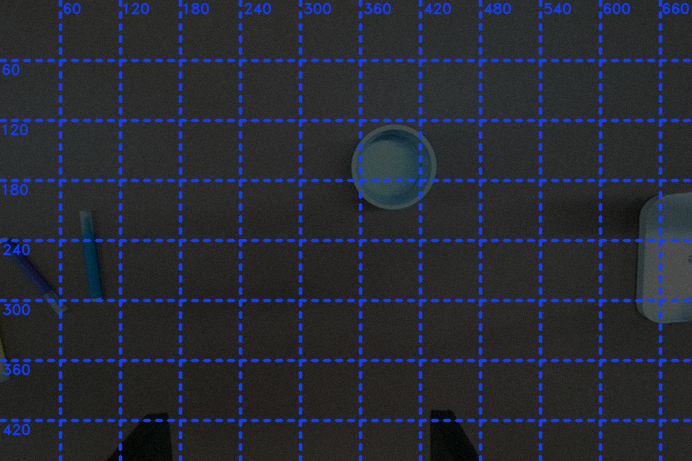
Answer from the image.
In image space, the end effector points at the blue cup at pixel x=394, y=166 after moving up.
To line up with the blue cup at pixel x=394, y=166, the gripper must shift right.
